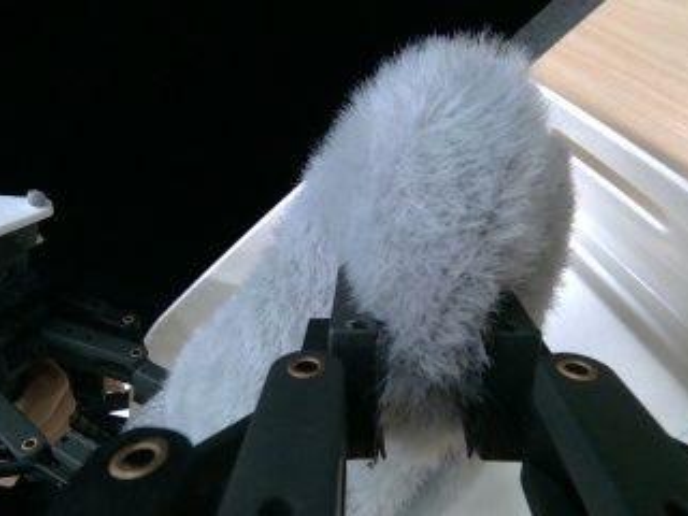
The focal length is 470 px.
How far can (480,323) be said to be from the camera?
7.7 cm

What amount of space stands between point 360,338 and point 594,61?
320 millimetres

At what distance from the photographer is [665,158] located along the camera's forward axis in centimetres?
24.8

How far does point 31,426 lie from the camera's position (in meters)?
0.193

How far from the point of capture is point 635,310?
22.3 cm

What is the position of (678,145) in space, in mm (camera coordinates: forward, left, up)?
(247, -184, 62)

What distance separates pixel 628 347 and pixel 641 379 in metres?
0.016

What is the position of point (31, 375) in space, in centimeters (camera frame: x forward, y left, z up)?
(24.7, 16.0, -6.0)

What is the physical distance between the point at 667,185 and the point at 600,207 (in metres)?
0.081

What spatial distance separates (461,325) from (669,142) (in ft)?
0.814

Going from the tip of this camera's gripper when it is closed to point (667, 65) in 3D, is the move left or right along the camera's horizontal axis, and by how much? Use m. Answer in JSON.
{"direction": "right", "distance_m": 0.182}

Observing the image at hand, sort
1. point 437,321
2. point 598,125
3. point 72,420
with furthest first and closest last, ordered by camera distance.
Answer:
1. point 72,420
2. point 598,125
3. point 437,321

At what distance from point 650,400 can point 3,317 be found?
0.300 meters

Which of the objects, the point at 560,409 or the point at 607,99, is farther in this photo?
the point at 607,99

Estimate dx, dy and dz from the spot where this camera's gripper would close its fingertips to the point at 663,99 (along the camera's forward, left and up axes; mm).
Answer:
(152, -173, 100)

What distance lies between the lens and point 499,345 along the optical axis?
0.074 metres

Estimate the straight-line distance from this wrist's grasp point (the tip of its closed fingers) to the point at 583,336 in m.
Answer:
0.166

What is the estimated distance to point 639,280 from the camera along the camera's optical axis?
0.225m

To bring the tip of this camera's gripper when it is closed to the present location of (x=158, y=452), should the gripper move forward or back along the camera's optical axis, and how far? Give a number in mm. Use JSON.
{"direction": "back", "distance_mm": 55}

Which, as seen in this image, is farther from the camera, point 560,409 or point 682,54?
point 682,54

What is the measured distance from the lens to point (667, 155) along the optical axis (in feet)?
0.813

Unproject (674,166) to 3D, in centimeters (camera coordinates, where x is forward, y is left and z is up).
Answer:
(24.3, -17.9, 5.0)

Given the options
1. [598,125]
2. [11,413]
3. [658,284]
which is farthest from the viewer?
[658,284]

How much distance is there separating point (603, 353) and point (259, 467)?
22.1 centimetres

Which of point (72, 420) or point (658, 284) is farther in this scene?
point (72, 420)

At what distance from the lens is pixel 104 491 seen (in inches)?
1.95

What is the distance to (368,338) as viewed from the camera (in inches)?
2.99
